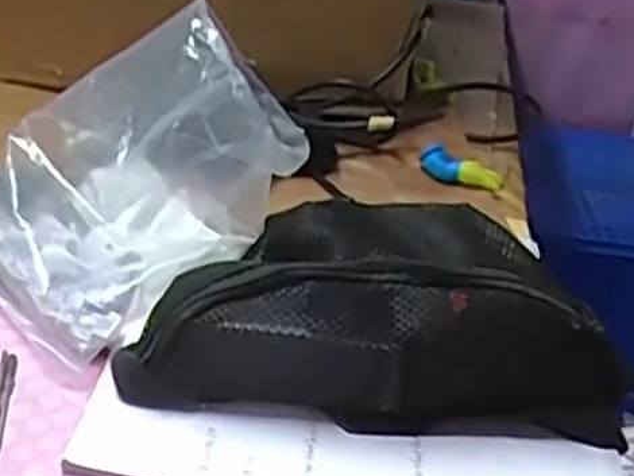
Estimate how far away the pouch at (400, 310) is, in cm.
54.6
